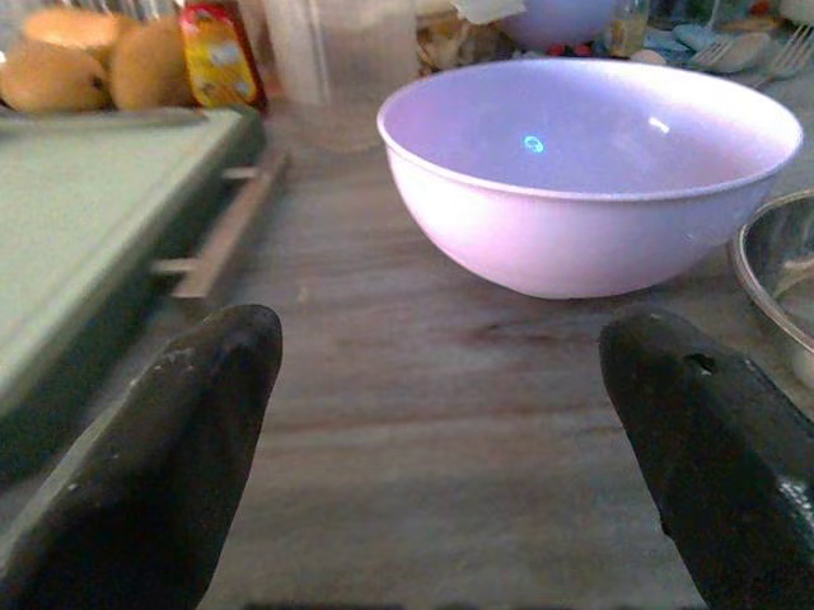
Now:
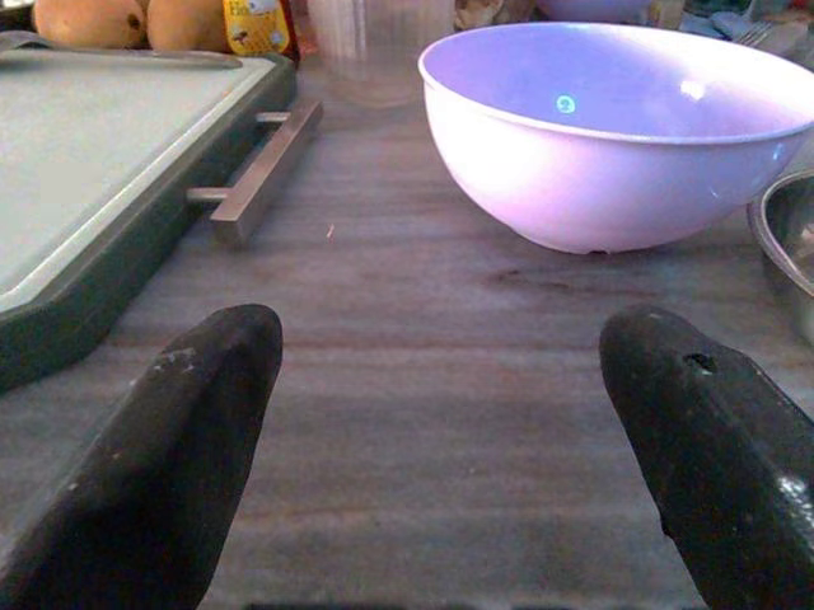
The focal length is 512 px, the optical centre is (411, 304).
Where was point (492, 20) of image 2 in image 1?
[458, 51]
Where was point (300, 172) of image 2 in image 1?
[270, 230]
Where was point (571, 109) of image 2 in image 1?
[539, 150]
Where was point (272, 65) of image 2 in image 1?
[238, 116]
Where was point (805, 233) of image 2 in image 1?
[787, 262]
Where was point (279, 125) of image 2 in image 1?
[245, 182]
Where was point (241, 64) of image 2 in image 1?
[205, 118]
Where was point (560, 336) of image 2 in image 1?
[545, 396]
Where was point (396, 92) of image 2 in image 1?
[363, 134]
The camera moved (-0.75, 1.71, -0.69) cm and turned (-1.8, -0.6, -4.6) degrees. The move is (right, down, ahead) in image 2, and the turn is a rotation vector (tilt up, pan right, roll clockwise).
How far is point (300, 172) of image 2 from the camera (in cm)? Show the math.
Match in image 1: (270, 230)
Lens distortion: small
Without the rotation = (270, 230) rotated by (1.8, 0.6, 4.6) degrees = (282, 203)
Shift in y = 203 − 172 = 31 px
Pixels from centre = 203 − 304 = -101 px
Depth = (focal length × move down − pixels from centre × move ahead) ÷ shift = (512 × 1.71 − (-101) × (-0.69)) ÷ 31 = (875.52 − 69.69) ÷ 31 = 805.83 ÷ 31 = 26.0 cm
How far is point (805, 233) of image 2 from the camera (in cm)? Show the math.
Match in image 1: (787, 262)
Lens distortion: small
Without the rotation = (787, 262) rotated by (1.8, 0.6, 4.6) degrees = (799, 276)
Shift in y = 276 − 233 = 43 px
Pixels from centre = 276 − 304 = -28 px
Depth = (focal length × move down − pixels from centre × move ahead) ÷ shift = (512 × 1.71 − (-28) × (-0.69)) ÷ 43 = (875.52 − 19.32) ÷ 43 = 856.2 ÷ 43 = 19.9 cm
